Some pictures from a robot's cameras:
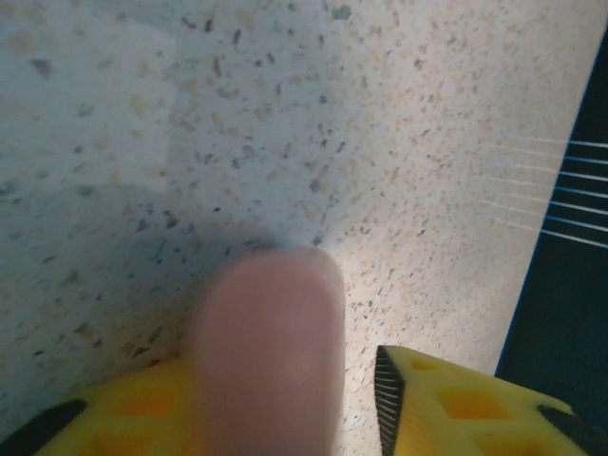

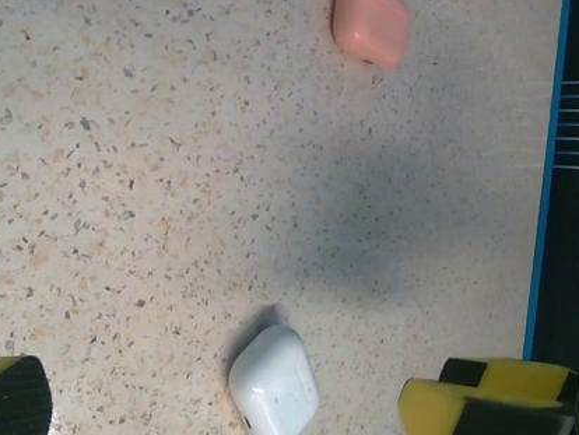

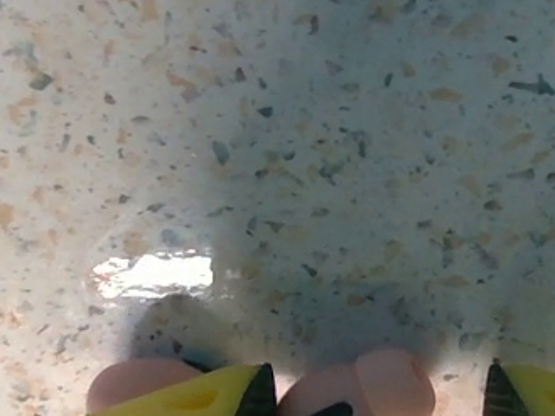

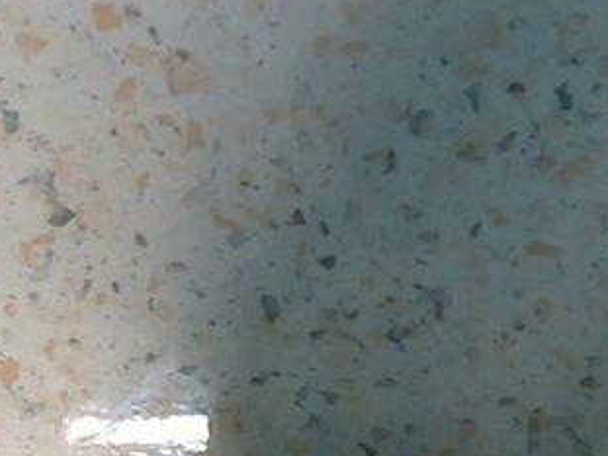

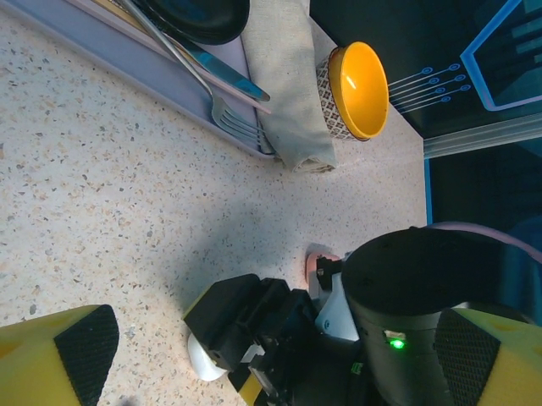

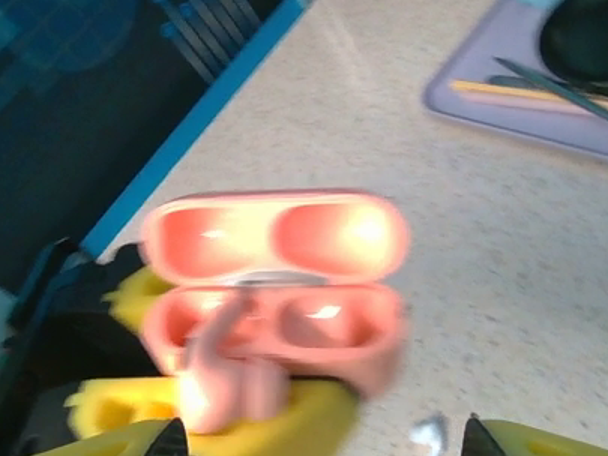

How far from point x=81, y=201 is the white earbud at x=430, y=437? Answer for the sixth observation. 54.5 centimeters
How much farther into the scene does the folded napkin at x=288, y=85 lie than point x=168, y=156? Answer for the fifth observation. 9.4 centimeters
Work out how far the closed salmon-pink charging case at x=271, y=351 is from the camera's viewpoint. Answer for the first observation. 7.5 centimeters
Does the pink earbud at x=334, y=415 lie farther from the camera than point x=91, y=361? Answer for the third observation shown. no
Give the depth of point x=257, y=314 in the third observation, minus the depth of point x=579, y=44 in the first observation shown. -19.8 centimeters
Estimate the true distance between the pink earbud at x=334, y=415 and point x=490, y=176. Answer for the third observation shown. 3.8 centimeters
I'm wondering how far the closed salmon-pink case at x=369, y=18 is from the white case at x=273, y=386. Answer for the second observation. 19.5 centimeters
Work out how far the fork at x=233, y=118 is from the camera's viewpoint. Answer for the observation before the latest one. 32.1 centimeters
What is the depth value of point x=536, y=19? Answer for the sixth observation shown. 54.6 centimeters
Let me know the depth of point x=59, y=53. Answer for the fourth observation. 8.7 centimeters
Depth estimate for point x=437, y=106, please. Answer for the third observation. 8.1 centimeters
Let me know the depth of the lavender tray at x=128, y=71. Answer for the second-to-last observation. 25.0 centimeters
